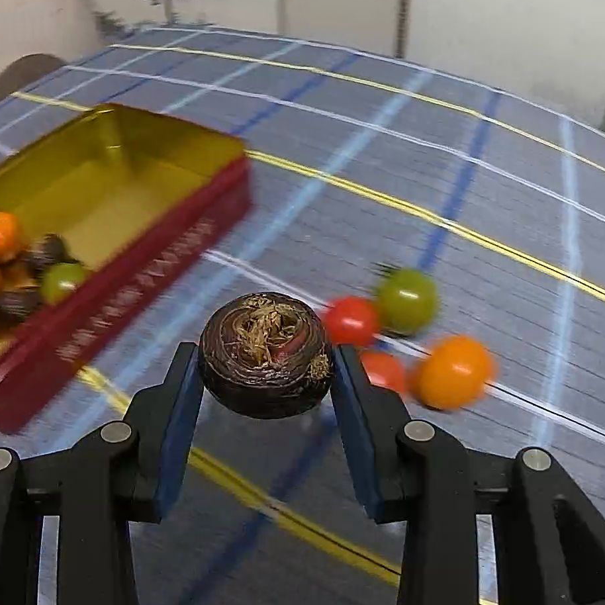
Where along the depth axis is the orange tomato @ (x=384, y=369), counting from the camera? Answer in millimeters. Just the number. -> 168
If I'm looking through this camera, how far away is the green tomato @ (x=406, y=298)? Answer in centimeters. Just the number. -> 19.3
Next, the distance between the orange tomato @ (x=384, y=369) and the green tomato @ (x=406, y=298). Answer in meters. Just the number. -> 0.042
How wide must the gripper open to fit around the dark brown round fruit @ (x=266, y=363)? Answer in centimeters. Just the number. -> 3.6
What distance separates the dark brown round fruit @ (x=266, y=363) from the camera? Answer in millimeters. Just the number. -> 103
